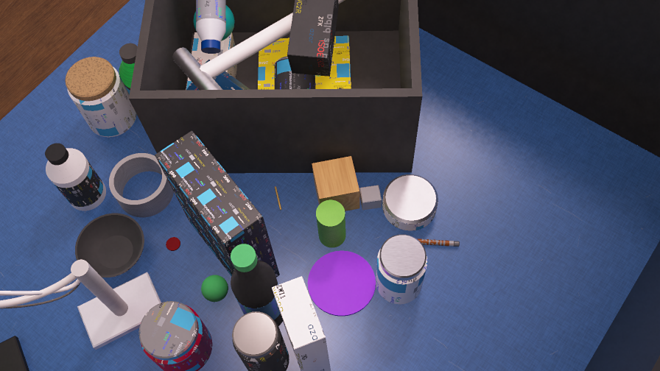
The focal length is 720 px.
Prompt: How far is it from the bottle located at (253, 283) over to pixel (248, 284)?
Response: 0.7 centimetres

Prompt: How far from the camera would you say the coin located at (173, 244) is?
Response: 112.1 centimetres

Prompt: ok so the bottle located at (253, 283) and the block located at (336, 182), which one is further away from the camera in this shot
Response: The block

Prompt: Need depth of the jar located at (100, 96) from the camera.
Response: 111.6 centimetres

Prompt: Would you say pixel (476, 24) or pixel (216, 157) is farther from the camera?
Response: Pixel (476, 24)

Prompt: What's the distance from my viewpoint to pixel (67, 168)?
Response: 105.9 centimetres

